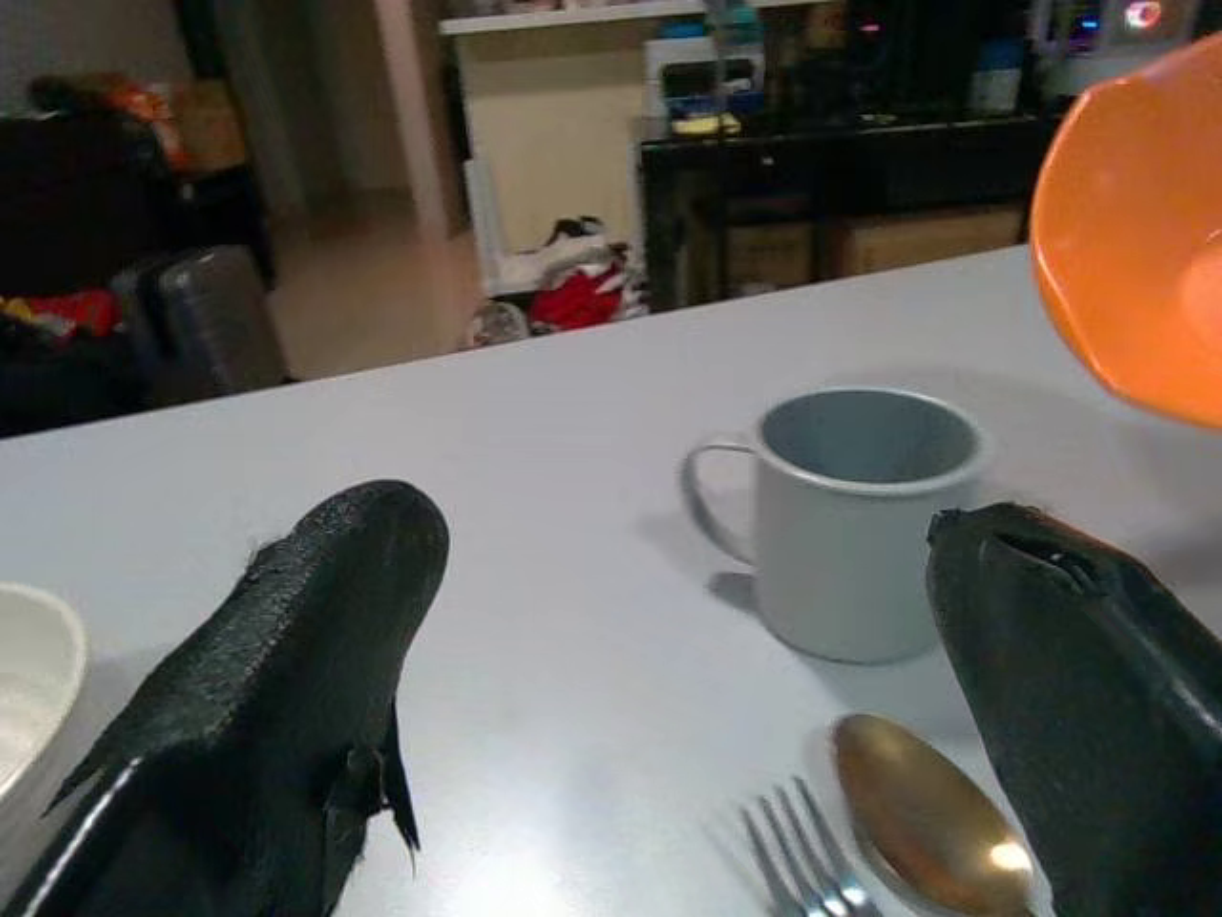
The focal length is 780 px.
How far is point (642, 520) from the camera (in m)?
0.386
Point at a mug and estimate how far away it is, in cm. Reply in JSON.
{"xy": [848, 516], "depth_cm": 25.4}
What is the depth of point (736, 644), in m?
0.307
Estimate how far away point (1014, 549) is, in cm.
8.2
